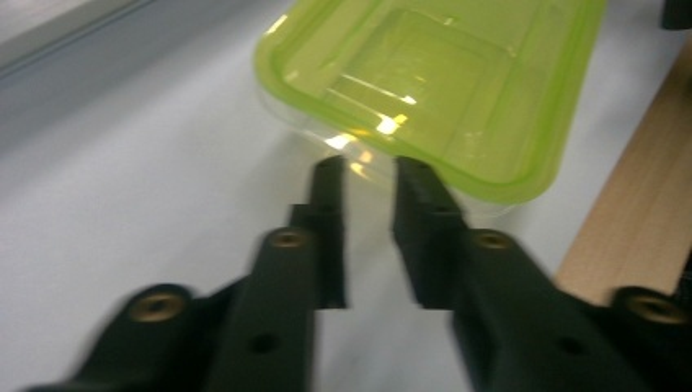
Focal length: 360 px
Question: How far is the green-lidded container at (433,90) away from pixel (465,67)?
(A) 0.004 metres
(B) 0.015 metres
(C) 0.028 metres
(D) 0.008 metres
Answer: C

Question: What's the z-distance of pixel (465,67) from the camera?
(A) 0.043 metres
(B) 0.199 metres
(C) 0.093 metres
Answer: B

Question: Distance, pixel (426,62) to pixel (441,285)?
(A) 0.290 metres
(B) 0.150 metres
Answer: B

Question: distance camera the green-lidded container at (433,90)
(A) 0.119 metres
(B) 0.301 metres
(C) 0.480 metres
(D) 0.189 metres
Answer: D

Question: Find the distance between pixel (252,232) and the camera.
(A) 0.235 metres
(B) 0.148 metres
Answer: B

